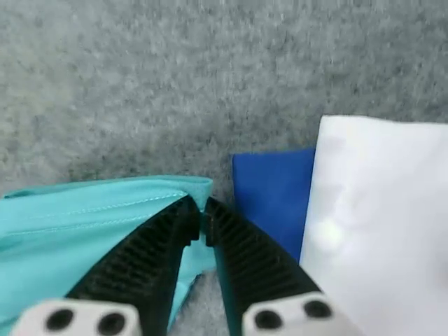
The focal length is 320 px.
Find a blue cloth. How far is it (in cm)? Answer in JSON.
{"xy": [271, 181], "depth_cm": 16.3}
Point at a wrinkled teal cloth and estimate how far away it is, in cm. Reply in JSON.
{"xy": [58, 229], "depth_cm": 15.9}
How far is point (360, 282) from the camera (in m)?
0.149
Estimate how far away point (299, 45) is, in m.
0.166
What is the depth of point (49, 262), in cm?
15.5
